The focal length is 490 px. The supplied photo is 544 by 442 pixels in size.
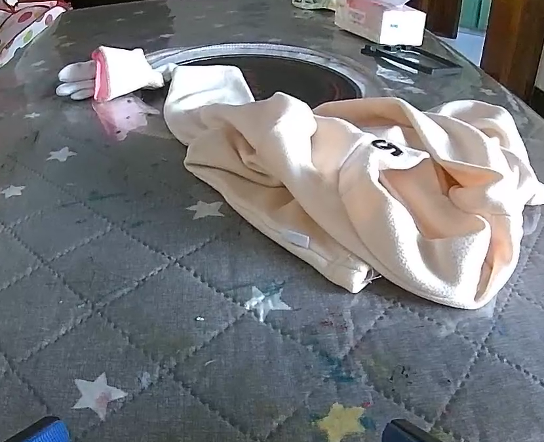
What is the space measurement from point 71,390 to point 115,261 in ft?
0.291

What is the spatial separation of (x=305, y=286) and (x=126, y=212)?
127 mm

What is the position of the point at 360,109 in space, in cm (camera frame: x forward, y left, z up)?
(36.1, -6.8, 8.6)

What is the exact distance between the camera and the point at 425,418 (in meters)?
0.190

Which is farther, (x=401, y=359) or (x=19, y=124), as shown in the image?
(x=19, y=124)

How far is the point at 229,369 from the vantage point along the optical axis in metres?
0.207

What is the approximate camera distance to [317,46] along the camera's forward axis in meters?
0.651

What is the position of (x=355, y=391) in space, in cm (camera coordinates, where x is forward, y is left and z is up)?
(20.1, -3.7, -7.3)

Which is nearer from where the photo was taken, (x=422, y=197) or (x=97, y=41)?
(x=422, y=197)

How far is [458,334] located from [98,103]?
0.391m

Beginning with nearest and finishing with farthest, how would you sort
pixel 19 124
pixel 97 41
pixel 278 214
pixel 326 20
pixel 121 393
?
pixel 121 393
pixel 278 214
pixel 19 124
pixel 97 41
pixel 326 20

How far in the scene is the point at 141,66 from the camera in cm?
47.5

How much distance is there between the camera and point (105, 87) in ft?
1.469

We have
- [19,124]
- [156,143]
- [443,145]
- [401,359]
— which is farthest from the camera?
[19,124]

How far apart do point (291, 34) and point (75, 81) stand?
0.350 m

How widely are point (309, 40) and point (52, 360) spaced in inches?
23.30

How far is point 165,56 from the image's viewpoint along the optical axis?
59.5 centimetres

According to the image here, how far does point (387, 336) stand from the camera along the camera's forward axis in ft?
0.747

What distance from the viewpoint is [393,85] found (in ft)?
1.737

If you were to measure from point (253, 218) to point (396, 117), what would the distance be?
0.132m

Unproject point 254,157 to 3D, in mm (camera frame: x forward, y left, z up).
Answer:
(309, 11, 40)

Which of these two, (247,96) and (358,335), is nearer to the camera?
(358,335)

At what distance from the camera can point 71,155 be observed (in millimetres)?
369
